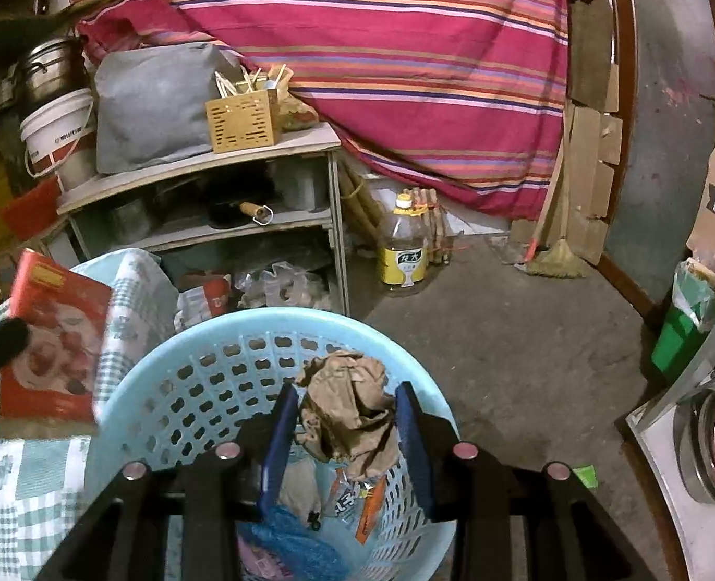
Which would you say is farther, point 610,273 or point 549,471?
point 610,273

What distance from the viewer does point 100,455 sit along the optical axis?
0.14 meters

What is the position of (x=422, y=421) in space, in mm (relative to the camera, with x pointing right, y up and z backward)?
(20, -40, -91)

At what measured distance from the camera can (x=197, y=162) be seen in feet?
1.96

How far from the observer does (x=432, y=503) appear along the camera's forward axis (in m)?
0.06

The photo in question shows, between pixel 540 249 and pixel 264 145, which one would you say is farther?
pixel 540 249

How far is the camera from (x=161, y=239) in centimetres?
75.6

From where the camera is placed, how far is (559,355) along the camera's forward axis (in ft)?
2.72

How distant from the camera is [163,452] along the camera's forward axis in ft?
0.70

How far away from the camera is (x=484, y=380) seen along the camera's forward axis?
0.79m

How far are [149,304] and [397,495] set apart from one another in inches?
14.95

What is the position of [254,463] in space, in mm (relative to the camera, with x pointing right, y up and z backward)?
(-26, -44, -71)

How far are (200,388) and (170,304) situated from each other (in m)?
0.26

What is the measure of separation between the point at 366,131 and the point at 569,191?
926 mm

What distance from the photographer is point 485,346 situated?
884mm

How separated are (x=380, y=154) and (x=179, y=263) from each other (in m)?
0.76

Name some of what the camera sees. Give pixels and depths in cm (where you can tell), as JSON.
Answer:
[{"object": "green bin", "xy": [682, 323]}, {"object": "light blue perforated basket", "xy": [155, 397], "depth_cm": 21.1}, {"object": "crumpled brown paper wad", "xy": [343, 412], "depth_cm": 10.2}, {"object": "oil bottle", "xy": [404, 248], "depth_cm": 99.5}]

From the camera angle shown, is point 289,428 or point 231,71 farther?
point 231,71
